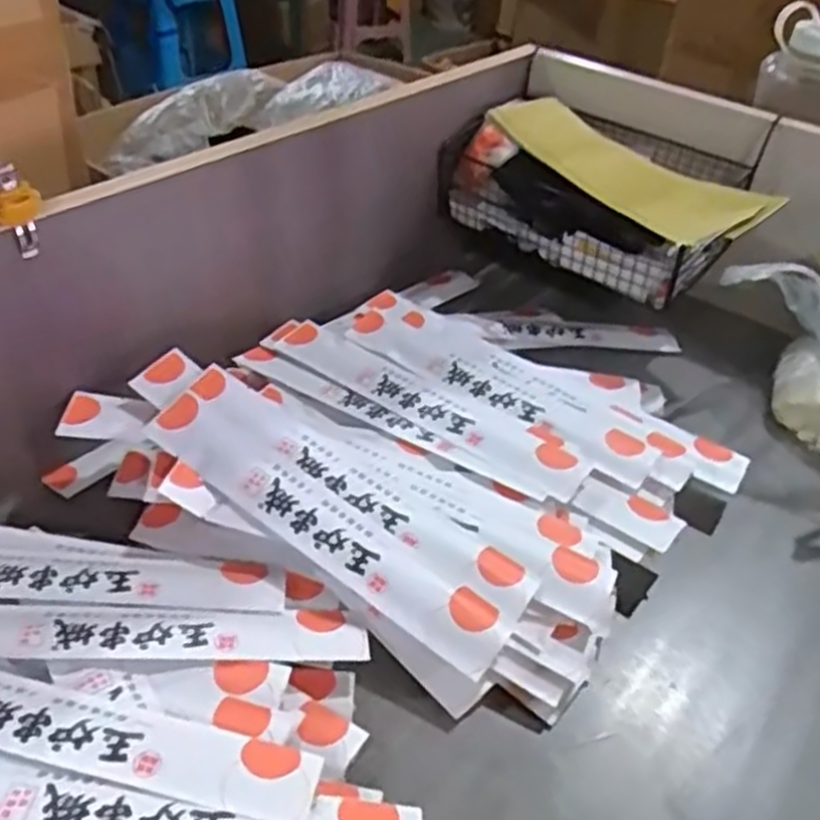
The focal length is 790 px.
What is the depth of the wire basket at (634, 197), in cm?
79.7
